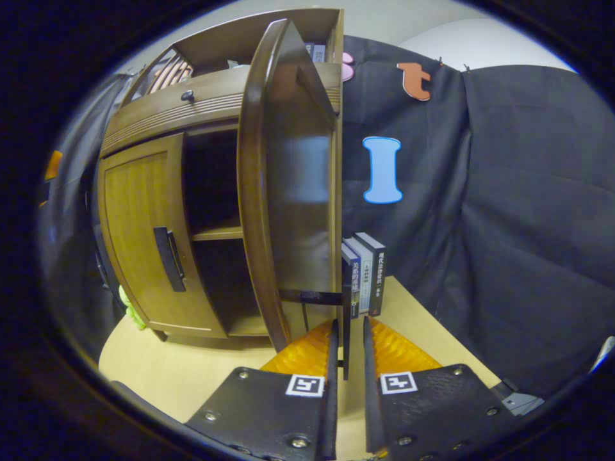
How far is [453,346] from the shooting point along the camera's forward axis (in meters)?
0.298

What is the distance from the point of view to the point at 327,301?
14.1 cm

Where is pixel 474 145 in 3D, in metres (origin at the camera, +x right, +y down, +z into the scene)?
(0.657, -0.413, 0.577)

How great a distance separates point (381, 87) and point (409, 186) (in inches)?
19.77

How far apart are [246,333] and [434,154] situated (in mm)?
872

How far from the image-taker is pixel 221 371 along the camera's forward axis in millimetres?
325

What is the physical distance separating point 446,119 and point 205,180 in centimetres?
95.7

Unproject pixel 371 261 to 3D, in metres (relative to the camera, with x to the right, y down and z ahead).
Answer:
(0.130, 0.073, 0.406)

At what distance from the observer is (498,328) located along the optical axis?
434 mm

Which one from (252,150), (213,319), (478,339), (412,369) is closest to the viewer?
(412,369)

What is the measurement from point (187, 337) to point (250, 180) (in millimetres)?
527

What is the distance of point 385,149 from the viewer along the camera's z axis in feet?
2.054

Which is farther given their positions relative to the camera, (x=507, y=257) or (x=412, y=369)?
(x=507, y=257)

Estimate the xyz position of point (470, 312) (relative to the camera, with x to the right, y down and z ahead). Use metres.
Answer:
(0.639, 0.382, 0.583)

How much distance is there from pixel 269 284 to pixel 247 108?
10.9 centimetres

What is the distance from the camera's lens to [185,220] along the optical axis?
0.948ft

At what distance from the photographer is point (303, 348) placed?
0.100 metres

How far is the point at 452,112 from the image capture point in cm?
59.6

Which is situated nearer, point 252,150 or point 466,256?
point 252,150

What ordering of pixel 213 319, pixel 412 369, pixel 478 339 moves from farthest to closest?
1. pixel 478 339
2. pixel 213 319
3. pixel 412 369

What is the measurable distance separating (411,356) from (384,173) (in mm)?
662

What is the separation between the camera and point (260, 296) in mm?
113

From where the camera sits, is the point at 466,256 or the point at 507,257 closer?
the point at 507,257
